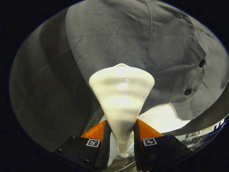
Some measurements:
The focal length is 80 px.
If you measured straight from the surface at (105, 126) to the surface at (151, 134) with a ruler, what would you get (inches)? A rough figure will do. Close to 3 in.
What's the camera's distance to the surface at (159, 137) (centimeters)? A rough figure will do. Estimated at 5 cm.
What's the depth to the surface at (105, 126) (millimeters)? Roughly 105 mm.
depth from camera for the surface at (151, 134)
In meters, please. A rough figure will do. About 0.07 m.
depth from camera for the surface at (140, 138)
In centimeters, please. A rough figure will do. 7 cm, roughly.
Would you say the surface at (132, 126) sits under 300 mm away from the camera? yes
